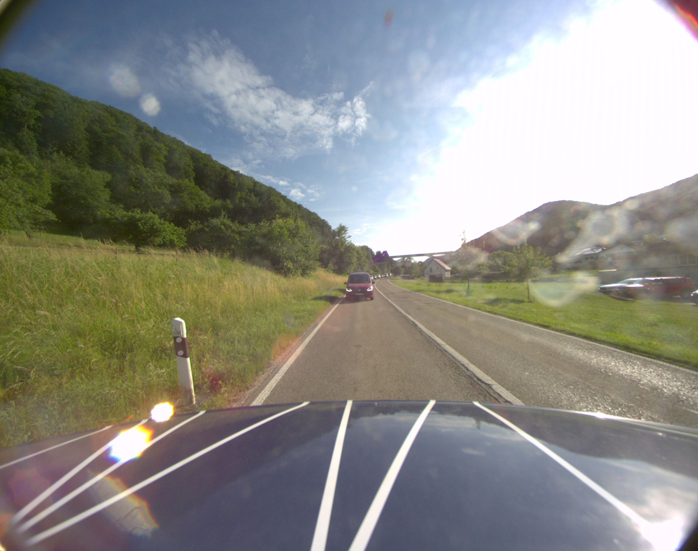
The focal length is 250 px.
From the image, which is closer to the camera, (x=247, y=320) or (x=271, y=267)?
(x=247, y=320)

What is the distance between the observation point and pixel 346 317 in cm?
1002

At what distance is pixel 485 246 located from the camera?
88.9 feet

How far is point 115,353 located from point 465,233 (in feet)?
101

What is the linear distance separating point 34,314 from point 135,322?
4.71 ft

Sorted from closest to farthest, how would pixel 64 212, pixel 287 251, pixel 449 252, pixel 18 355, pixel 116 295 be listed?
pixel 18 355, pixel 116 295, pixel 287 251, pixel 449 252, pixel 64 212

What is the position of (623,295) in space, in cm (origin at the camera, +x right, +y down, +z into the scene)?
(2301, 146, 2065)

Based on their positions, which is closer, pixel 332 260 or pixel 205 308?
pixel 205 308

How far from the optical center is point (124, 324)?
17.0 feet

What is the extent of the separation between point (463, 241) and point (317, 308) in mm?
22746

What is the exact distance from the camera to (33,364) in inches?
135

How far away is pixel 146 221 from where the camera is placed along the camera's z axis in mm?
25320

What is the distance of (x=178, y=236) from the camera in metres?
29.1

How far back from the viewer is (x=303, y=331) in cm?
745

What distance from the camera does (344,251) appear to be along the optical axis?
199 ft

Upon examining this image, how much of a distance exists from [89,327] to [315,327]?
17.5ft

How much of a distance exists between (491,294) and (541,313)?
11776 mm

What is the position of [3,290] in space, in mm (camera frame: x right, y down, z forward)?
(-6579, 239, 4645)

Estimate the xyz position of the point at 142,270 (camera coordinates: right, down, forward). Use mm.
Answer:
(-6791, -249, 8000)

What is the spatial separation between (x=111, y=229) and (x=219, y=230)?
11.7 m

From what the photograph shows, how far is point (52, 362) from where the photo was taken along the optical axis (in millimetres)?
3238

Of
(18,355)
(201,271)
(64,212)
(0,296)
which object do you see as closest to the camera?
(18,355)

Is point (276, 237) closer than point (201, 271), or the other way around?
point (201, 271)
